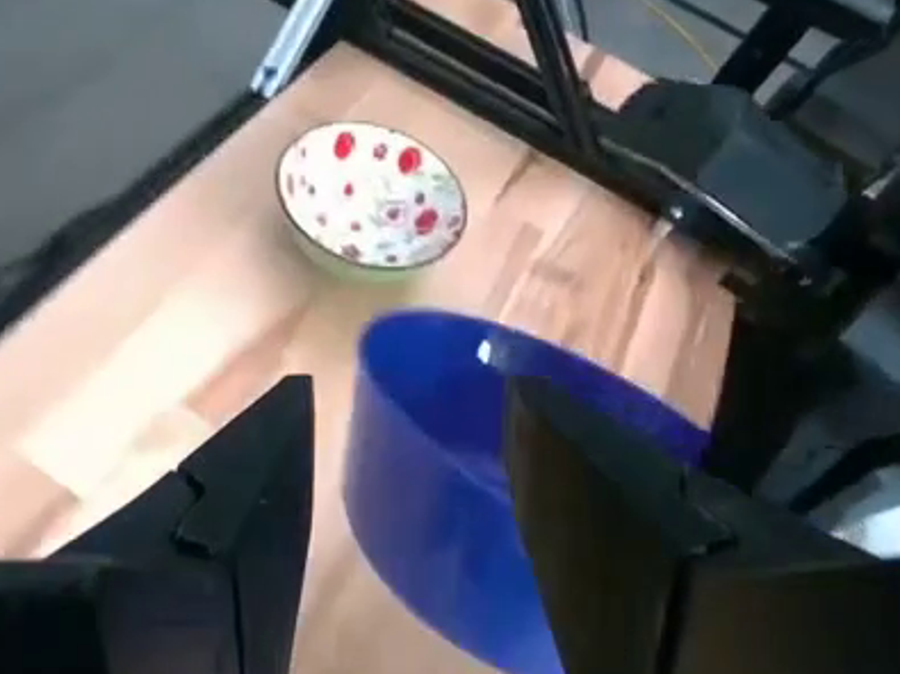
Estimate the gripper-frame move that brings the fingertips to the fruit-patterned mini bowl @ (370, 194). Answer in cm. right by 0.4, down by 7.1, forward by 40.7
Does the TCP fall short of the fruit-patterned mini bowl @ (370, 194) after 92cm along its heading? no
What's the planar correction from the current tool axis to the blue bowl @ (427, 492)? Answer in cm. right by 0.5, down by 3.6
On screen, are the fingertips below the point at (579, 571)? no
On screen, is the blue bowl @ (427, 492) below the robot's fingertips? yes
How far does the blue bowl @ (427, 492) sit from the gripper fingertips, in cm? 4.5
